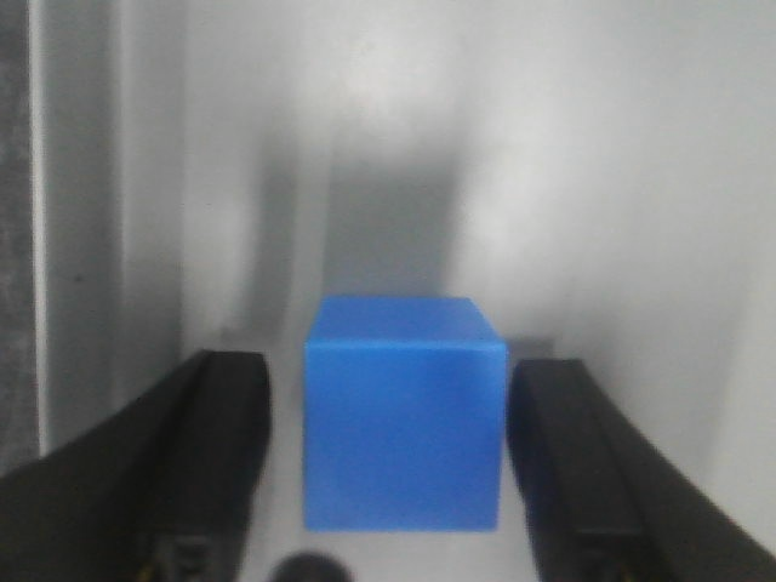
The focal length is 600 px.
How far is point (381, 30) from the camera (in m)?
0.126
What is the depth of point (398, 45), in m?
0.127
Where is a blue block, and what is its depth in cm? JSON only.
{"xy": [405, 372], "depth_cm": 10.2}
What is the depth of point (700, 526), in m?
0.074
